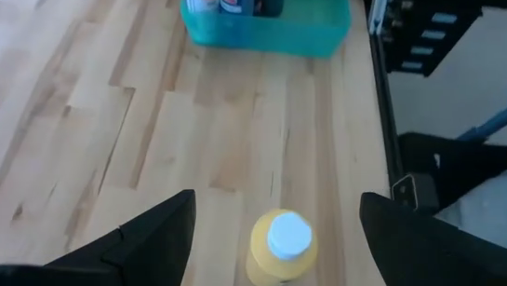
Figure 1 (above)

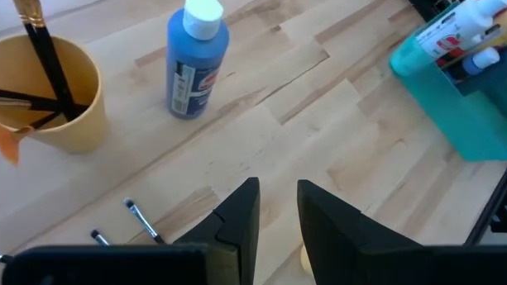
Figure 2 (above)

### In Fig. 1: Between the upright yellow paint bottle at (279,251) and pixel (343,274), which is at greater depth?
pixel (343,274)

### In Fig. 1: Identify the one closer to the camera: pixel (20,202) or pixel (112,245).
pixel (112,245)

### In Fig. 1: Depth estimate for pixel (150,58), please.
18.7 in

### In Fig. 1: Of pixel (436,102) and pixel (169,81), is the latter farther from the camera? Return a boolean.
false

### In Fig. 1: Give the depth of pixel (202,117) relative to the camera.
16.7 in

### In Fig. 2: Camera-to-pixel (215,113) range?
13.6 in

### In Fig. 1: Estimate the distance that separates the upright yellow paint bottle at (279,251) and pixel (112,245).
5.6 in

